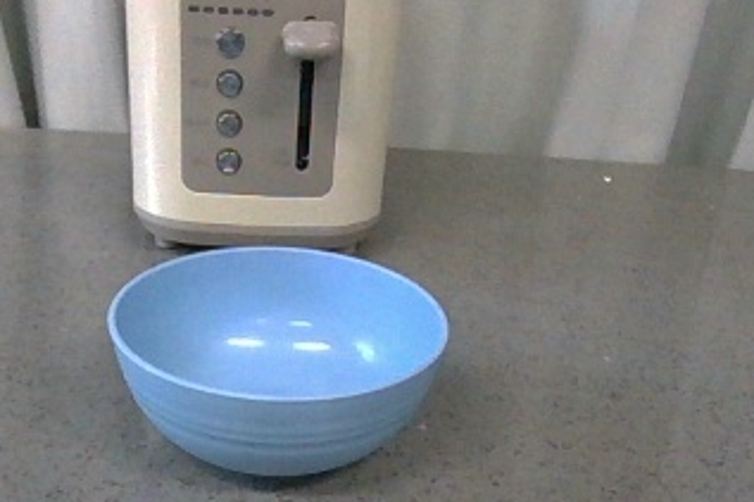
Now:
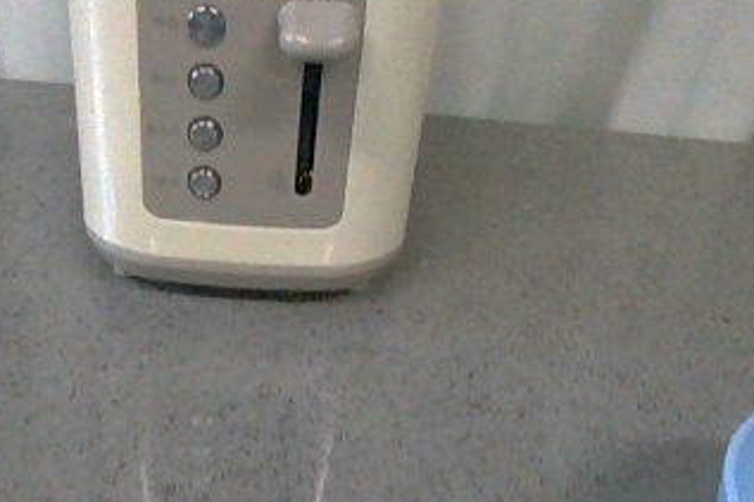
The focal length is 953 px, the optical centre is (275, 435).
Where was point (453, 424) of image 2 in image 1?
hidden
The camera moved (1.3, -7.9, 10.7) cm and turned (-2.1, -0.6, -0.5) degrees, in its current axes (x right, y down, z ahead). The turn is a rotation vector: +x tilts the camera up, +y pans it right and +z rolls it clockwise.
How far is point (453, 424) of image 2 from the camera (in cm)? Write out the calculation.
Match in image 1: hidden, so can't triangulate
Depth by eye ≈ 40.0 cm
